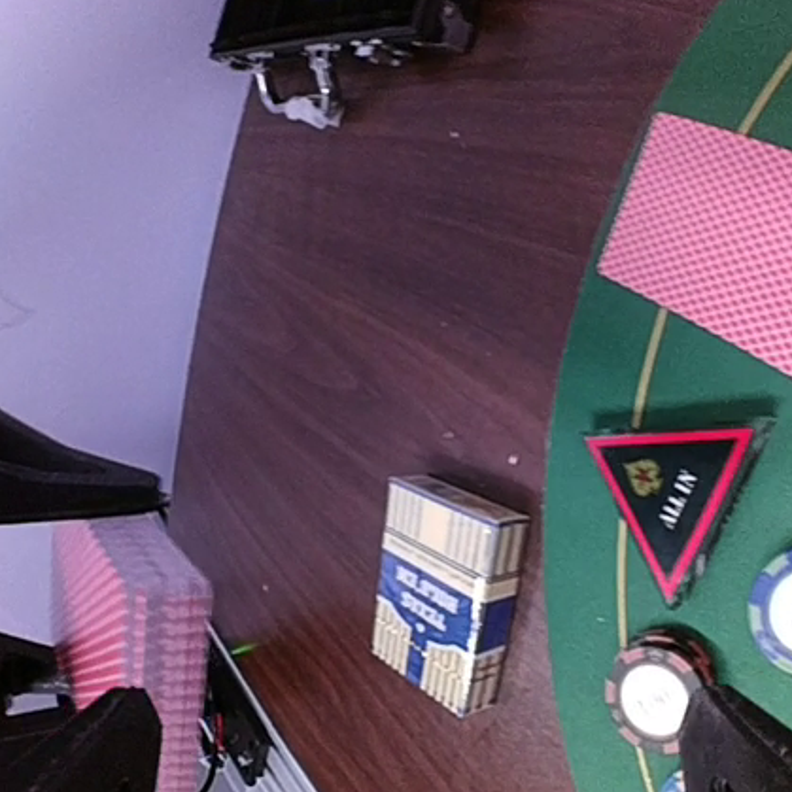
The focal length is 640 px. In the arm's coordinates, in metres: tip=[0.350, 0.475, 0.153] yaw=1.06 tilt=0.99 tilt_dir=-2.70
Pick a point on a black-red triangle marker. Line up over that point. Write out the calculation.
Black-red triangle marker: pixel (675, 482)
Going straight down, the gripper lands at: (745, 594)
Error right in the image ≈ -0.023 m
Error up in the image ≈ 0.034 m
Image right, in the arm's axes = (cos(yaw), sin(yaw)) = (cos(1.06), sin(1.06)) = (0.489, 0.872)
Image up, in the arm's axes = (-sin(yaw), cos(yaw)) = (-0.872, 0.489)
Move = error right × image right + error up × image up = -0.023 × (0.489, 0.872) + 0.034 × (-0.872, 0.489) = (-0.041, -0.003) m
Goal = tip + move = (0.350, 0.475) + (-0.041, -0.003) = (0.309, 0.472) m
Distance to move = √((-0.041)² + (-0.003)²) = 0.041 m
Lined up before moving (within 0.02 m)? 0.041 ≥ 0.02, so no
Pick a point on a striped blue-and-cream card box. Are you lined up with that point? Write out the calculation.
Striped blue-and-cream card box: pixel (452, 545)
Going straight down, the gripper lands at: (745, 594)
Error right in the image ≈ -0.119 m
Error up in the image ≈ 0.009 m
Image right, in the arm's axes = (cos(yaw), sin(yaw)) = (cos(1.06), sin(1.06)) = (0.489, 0.872)
Image up, in the arm's axes = (-sin(yaw), cos(yaw)) = (-0.872, 0.489)
Move = error right × image right + error up × image up = -0.119 × (0.489, 0.872) + 0.009 × (-0.872, 0.489) = (-0.066, -0.099) m
Goal = tip + move = (0.350, 0.475) + (-0.066, -0.099) = (0.284, 0.376) m
Distance to move = √((-0.066)² + (-0.099)²) = 0.119 m
Lined up (within 0.02 m)? 0.119 ≥ 0.02, so no
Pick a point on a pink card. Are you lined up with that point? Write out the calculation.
Pink card: pixel (747, 237)
Going straight down, the gripper lands at: (745, 594)
Error right in the image ≈ 0.006 m
Error up in the image ≈ 0.109 m
Image right, in the arm's axes = (cos(yaw), sin(yaw)) = (cos(1.06), sin(1.06)) = (0.489, 0.872)
Image up, in the arm's axes = (-sin(yaw), cos(yaw)) = (-0.872, 0.489)
Move = error right × image right + error up × image up = 0.006 × (0.489, 0.872) + 0.109 × (-0.872, 0.489) = (-0.092, 0.059) m
Goal = tip + move = (0.350, 0.475) + (-0.092, 0.059) = (0.258, 0.534) m
Distance to move = √((-0.092)² + 0.059²) = 0.109 m
Lined up (within 0.02 m)? 0.109 ≥ 0.02, so no
